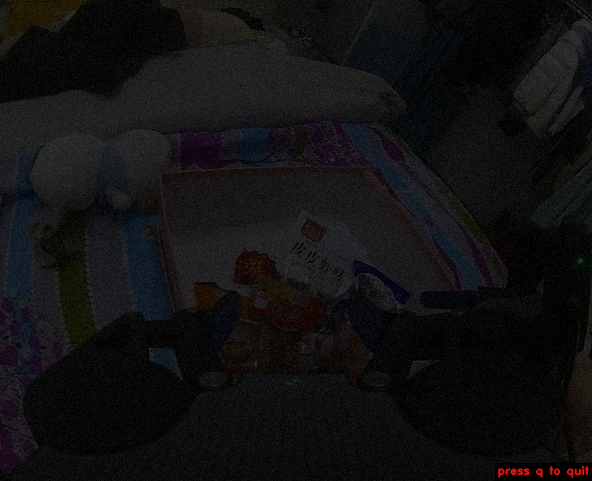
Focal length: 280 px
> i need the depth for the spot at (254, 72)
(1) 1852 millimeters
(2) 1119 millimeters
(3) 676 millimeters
3
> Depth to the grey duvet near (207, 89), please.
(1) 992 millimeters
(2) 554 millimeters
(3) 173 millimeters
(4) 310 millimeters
2
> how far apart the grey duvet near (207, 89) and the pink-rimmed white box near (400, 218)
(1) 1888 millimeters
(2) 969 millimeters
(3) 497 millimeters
3
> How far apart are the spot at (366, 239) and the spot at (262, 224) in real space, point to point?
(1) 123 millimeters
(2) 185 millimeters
2
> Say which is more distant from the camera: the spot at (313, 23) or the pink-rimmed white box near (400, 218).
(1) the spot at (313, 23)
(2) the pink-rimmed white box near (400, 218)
1
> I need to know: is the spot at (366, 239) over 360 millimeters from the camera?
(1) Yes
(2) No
1
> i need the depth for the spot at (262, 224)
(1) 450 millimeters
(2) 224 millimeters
1
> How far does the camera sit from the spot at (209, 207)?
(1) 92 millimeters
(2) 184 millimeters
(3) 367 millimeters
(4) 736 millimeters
3
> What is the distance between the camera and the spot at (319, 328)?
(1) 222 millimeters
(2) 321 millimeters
2
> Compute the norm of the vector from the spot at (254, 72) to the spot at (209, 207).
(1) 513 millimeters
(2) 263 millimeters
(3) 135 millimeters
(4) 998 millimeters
1
